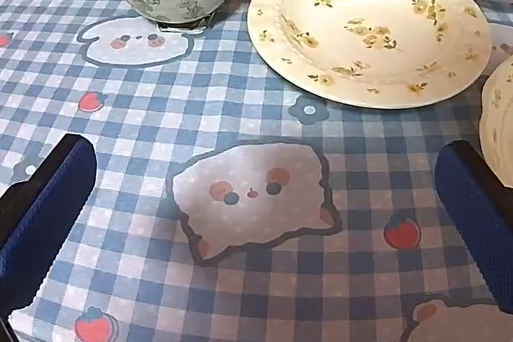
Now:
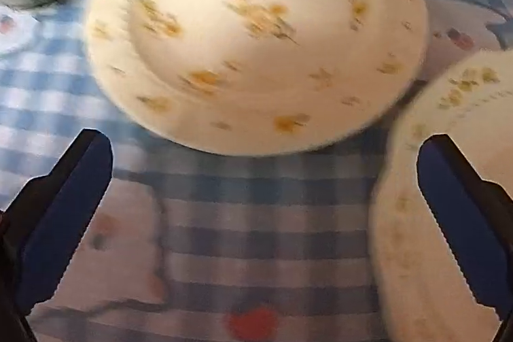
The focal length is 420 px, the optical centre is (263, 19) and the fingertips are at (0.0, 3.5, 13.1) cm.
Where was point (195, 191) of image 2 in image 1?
[346, 147]
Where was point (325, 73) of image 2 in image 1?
[425, 66]
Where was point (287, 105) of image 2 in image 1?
[411, 79]
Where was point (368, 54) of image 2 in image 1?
[454, 50]
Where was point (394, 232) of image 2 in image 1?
[494, 152]
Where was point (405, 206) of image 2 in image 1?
[496, 141]
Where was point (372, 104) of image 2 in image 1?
[466, 77]
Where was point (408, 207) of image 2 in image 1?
[498, 141]
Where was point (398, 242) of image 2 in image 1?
[497, 160]
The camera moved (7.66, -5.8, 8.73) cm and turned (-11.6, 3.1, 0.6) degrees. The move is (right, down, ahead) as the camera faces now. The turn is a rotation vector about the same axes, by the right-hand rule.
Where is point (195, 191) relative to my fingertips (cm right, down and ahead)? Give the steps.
Match in image 1: (346, 147)
Lens distortion: noticeable, but triangulation still works here
Without the rotation = (346, 147) rotated by (11.6, -3.1, -0.6) degrees = (321, 57)
Disparity in y = 57 - 191 = -134 px
Pixels from centre = 57 - 19 = 38 px
Depth = (focal length * move down - pixels from centre * move ahead) / disparity = (420 * (-5.8) - 38 * 8.73) / (-134) = (-2436 - 331.74) / (-134) = -2767.74 / (-134) = 20.7 cm
Right of the camera ≈ -3.6 cm
Down from the camera ≈ 9.1 cm
From the fingertips = (right, down, depth) - fingertips = (-3.6, 9.1, 20.7) - (0.0, 3.5, 13.1) = (-3.6, 5.6, 7.6) cm
Is that point where the fingertips would close? no
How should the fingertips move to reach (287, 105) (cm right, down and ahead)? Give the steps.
Match in image 1: (411, 79)
Lens distortion: small
Without the rotation = (411, 79) rotated by (11.6, -3.1, -0.6) degrees = (385, -8)
Disparity in y = -8 - 105 = -113 px
Pixels from centre = -8 - 19 = -27 px
Depth = (focal length * move down - pixels from centre * move ahead) / disparity = (420 * (-5.8) - (-27) * 8.73) / (-113) = (-2436 - (-235.71)) / (-113) = -2200.29 / (-113) = 19.5 cm
Right of the camera = (x - centre x) * depth / focal length = (287 - 263) * 19.5 / 420 = 1.1 cm
Down from the camera = (y - centre y) * depth / focal length = (105 - 19) * 19.5 / 420 = 4.0 cm
From the fingertips = (right, down, depth) - fingertips = (1.1, 4.0, 19.5) - (0.0, 3.5, 13.1) = (1.1, 0.5, 6.4) cm
Is that point where the fingertips would close? no
